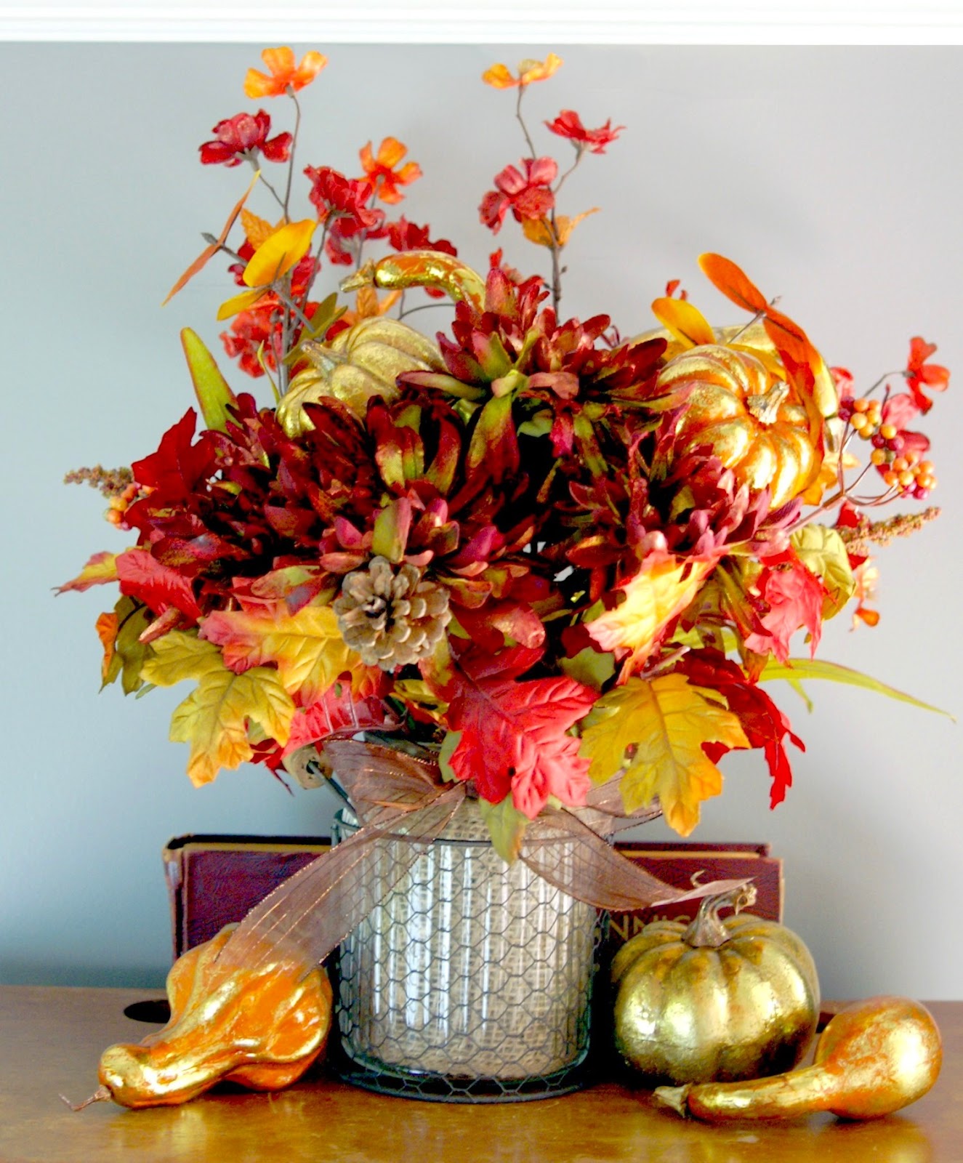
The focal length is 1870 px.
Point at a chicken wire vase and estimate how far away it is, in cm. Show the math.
Location: (466, 974)
Edge pixels: (462, 808), (471, 1099)
Apparent span = sqrt((471 - 462)**2 + (1099 - 808)**2) = 291 px
Real span ~ 16.0 cm
Depth = focal length * real span / apparent span = 1870 * 16.0 / 291 = 102.8 cm
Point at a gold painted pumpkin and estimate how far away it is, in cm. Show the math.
Location: (714, 997)
Edge pixels: (614, 1015), (817, 980)
Apparent span = sqrt((817 - 614)**2 + (1015 - 980)**2) = 206 px
Real span ~ 11.4 cm
Depth = focal length * real span / apparent span = 1870 * 11.4 / 206 = 103.5 cm
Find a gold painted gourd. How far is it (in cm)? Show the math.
Location: (839, 1073)
Edge pixels: (660, 1103), (939, 1040)
Apparent span = sqrt((939 - 660)**2 + (1103 - 1040)**2) = 286 px
Real span ~ 15.6 cm
Depth = focal length * real span / apparent span = 1870 * 15.6 / 286 = 102.0 cm
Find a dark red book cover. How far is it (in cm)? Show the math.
Location: (276, 858)
Edge pixels: (168, 882), (778, 877)
Apparent span = sqrt((778 - 168)**2 + (882 - 877)**2) = 610 px
Real span ~ 37.6 cm
Depth = focal length * real span / apparent span = 1870 * 37.6 / 610 = 115.3 cm
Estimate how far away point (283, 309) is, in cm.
113.7
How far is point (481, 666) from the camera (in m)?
0.926
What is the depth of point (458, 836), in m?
1.018
